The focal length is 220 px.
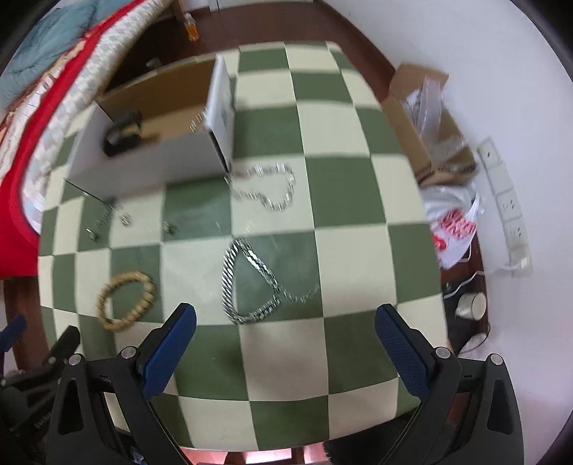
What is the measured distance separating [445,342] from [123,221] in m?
0.389

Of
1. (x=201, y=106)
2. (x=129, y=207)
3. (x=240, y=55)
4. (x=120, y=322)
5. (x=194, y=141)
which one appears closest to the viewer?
(x=194, y=141)

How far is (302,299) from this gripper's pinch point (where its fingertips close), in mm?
64

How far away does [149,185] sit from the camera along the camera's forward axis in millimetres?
202

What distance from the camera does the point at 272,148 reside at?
0.715ft

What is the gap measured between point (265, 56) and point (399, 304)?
0.387m

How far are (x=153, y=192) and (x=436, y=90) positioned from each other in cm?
89.4

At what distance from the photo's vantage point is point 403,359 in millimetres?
74

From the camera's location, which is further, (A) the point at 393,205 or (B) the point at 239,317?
(A) the point at 393,205

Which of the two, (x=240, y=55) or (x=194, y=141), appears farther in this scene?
(x=240, y=55)

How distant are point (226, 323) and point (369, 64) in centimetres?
133.3

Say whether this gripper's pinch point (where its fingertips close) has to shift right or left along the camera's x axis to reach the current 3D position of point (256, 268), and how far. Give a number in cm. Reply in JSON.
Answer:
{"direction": "left", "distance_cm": 2.7}

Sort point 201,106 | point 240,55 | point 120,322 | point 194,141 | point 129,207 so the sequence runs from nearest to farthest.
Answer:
point 194,141, point 120,322, point 129,207, point 201,106, point 240,55

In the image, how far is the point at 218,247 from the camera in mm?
198

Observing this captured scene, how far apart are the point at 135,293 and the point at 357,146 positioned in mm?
287

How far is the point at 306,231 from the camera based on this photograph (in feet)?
0.662

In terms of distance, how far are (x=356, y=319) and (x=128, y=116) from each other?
32.2 centimetres

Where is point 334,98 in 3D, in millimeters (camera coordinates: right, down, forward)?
(63, -186, 235)

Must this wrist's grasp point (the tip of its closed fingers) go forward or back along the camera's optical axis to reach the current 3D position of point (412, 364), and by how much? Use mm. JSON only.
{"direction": "back", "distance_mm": 63}

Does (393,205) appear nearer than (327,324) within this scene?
No

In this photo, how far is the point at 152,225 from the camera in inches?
7.90

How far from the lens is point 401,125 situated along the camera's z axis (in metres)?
0.552

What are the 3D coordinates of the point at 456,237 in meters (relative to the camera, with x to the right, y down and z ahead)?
(0.478, -0.015, 0.481)

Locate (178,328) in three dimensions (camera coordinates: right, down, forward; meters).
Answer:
(-0.049, 0.039, 0.088)

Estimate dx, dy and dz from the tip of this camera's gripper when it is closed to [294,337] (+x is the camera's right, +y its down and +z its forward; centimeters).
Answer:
(0.8, 4.7, 5.5)

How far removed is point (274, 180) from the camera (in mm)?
211

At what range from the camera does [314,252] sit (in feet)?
0.651
